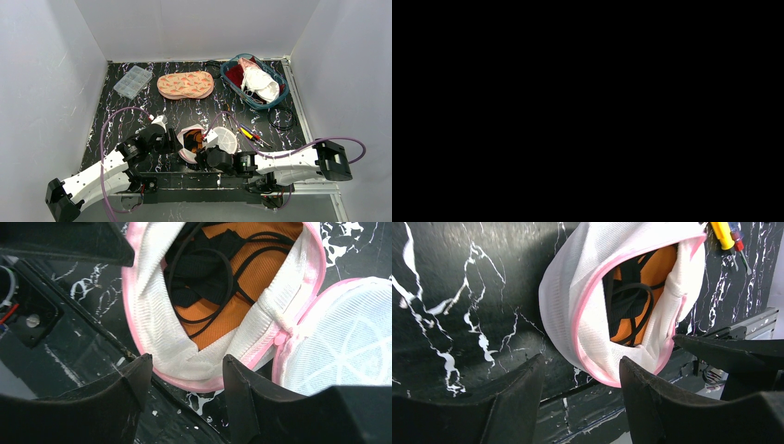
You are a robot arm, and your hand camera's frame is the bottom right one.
Measured left/right from the fingertips, the orange bra at [651, 272] sits 68 mm right.
Taken left-right from the claw, the bag at [567, 291] is located 9 mm left.
For the fingertips to be even with the orange bra at [651, 272], the arm must advance 91 mm.
